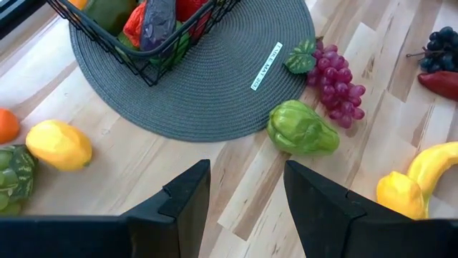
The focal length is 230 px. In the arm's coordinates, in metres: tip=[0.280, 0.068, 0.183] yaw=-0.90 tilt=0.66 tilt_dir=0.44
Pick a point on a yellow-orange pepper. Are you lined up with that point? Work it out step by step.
Yellow-orange pepper: pixel (399, 196)
Spot straight below the gripper: (212, 190)
Gap right in the image ≈ 0.240 m
Gap up in the image ≈ -0.010 m
Image right, in the arm's axes = (cos(yaw), sin(yaw)) = (cos(-0.90), sin(-0.90)) = (0.622, -0.783)
Image up, in the arm's axes = (-sin(yaw), cos(yaw)) = (0.783, 0.622)
Move = gap right × image right + gap up × image up = 0.240 × (0.622, -0.783) + (-0.010) × (0.783, 0.622) = (0.141, -0.194) m
Goal = tip + move = (0.280, 0.068) + (0.141, -0.194) = (0.421, -0.126) m
Distance to move = √(0.141² + (-0.194)²) = 0.240 m
Lined up (within 0.02 m)? 0.240 ≥ 0.02, so no
